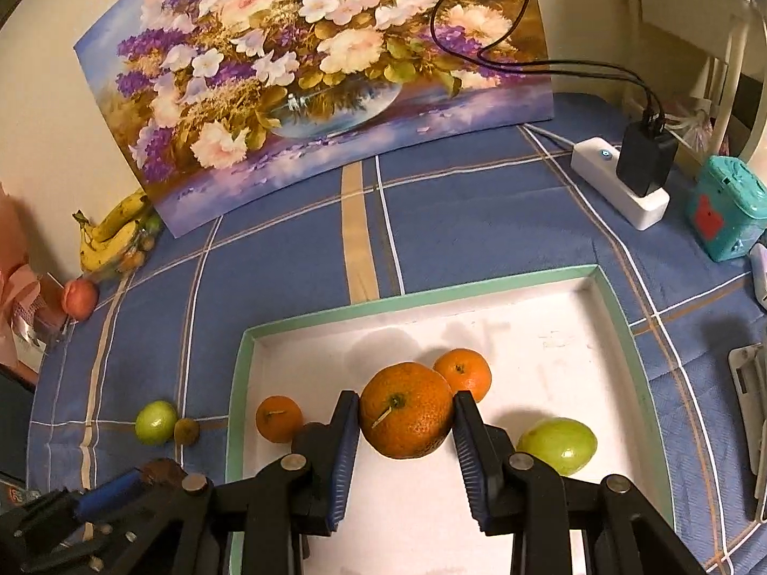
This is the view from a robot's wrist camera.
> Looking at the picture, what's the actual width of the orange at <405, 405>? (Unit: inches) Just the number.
1.3
